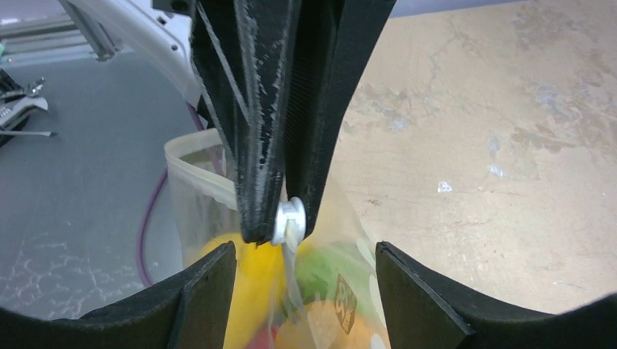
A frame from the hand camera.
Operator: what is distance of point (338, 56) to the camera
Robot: 9.5 centimeters
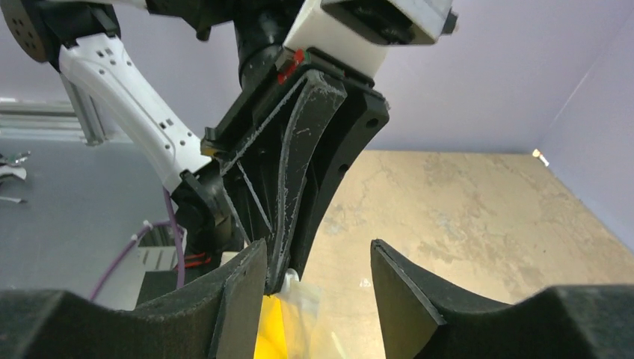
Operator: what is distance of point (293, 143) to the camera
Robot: 16.5 centimeters
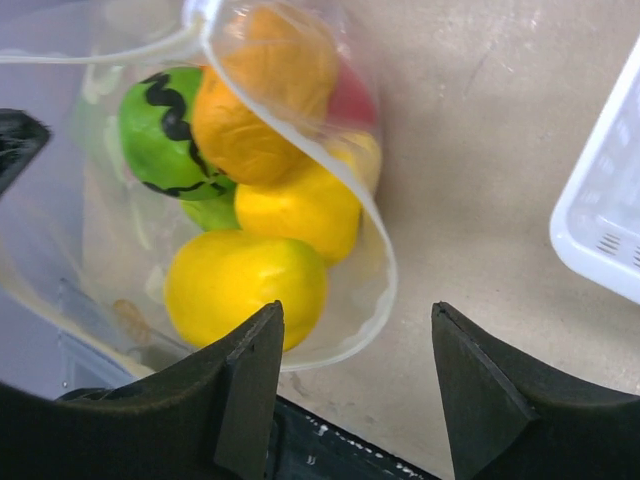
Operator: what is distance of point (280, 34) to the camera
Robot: 19.9 centimeters
